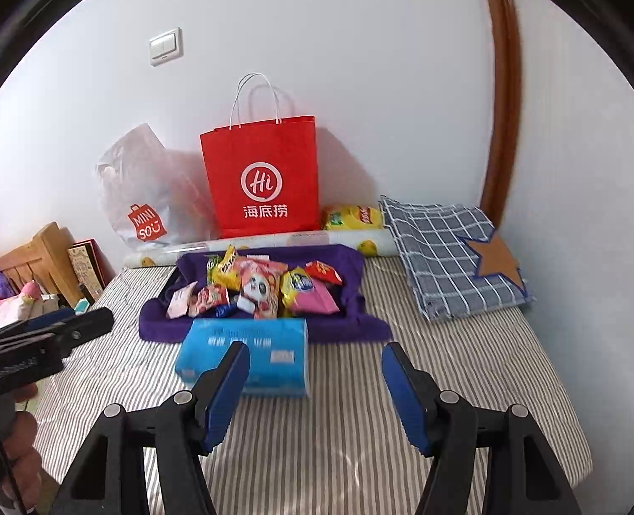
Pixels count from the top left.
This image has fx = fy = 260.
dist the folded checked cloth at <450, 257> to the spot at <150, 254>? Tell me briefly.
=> Roughly 64.1cm in a straight line.
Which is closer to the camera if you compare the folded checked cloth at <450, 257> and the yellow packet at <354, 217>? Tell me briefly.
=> The folded checked cloth is closer to the camera.
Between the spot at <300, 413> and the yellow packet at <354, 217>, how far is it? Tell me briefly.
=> Somewhere around 44.0cm.
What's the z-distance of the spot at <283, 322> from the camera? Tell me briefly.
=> Around 30.7cm.
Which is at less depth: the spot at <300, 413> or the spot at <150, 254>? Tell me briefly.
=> The spot at <300, 413> is nearer the lens.
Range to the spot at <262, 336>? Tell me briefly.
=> 28.3cm, roughly.
